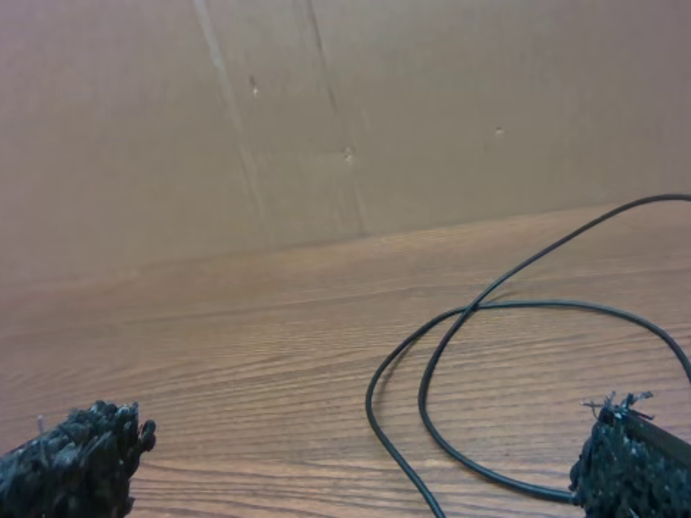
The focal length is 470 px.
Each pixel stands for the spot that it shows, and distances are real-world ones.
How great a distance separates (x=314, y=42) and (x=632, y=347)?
0.467 meters

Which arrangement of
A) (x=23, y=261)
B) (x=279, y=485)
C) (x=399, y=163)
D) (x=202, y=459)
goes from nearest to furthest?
(x=279, y=485) < (x=202, y=459) < (x=399, y=163) < (x=23, y=261)

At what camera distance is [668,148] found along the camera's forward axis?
1.701 ft

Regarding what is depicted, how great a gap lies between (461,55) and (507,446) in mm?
425

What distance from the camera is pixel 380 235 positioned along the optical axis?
2.108 feet

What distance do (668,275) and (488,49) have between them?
305 millimetres

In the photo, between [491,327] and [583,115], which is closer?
[491,327]

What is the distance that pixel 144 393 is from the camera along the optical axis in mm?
449

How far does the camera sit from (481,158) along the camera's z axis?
57.4 centimetres

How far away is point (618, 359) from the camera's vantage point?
333 mm

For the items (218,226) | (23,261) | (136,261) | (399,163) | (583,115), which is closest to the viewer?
(583,115)

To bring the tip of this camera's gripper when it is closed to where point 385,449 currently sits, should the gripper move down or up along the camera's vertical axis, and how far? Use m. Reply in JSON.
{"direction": "down", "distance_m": 0.096}

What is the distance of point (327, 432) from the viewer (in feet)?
1.132

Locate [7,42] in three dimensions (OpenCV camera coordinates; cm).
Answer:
(-45.7, -29.4, 64.9)

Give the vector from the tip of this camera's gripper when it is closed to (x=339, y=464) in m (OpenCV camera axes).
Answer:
(-0.008, 0.105, 0.222)

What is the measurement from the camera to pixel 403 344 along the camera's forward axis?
0.410 meters

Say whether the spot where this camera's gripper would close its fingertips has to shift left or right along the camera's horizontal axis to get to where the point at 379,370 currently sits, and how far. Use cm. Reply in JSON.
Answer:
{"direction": "right", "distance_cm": 2.4}

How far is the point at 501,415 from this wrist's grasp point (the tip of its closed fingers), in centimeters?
25.5

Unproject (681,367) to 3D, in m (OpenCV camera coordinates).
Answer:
(0.233, 0.075, 0.310)

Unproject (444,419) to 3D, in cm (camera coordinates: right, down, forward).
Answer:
(7.0, 11.3, 32.7)

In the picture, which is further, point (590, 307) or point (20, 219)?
point (20, 219)

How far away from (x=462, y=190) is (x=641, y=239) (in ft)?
0.699

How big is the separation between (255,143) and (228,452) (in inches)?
16.20

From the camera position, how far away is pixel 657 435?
75 millimetres

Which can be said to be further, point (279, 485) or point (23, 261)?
point (23, 261)

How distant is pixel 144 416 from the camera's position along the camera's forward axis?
1.373 feet

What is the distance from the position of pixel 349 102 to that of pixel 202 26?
0.203 meters
